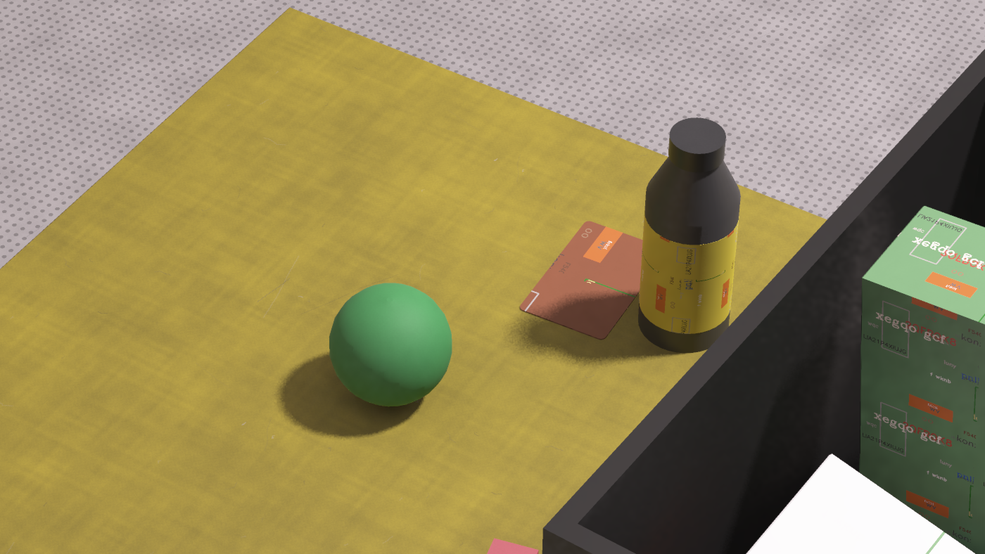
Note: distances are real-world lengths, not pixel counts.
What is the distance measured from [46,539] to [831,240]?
17.54 inches

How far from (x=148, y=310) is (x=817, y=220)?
392 mm

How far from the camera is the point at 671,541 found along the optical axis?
129.3cm

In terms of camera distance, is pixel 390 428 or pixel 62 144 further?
pixel 62 144

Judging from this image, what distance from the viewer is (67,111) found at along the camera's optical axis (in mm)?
2959

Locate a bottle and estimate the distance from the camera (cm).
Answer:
(689, 241), 151.8 cm

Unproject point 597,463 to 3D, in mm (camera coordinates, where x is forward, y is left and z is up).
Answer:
(1512, -56, -100)

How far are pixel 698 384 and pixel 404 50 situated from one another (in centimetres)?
182.7

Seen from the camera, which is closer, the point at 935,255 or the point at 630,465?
the point at 630,465

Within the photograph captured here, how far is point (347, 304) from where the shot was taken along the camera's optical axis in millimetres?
1518

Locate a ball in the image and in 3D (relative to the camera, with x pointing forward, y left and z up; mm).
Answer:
(390, 344), at (1496, 54, -36)

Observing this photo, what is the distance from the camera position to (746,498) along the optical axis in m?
1.358

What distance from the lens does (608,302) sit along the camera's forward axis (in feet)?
5.258

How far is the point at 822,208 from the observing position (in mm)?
2857

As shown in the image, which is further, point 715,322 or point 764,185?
point 764,185

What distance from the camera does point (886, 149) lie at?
2.926m

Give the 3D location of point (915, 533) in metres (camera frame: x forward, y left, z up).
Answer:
(1.244, -0.186, -0.113)

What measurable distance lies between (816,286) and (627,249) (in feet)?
1.067

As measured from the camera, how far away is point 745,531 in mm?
1377
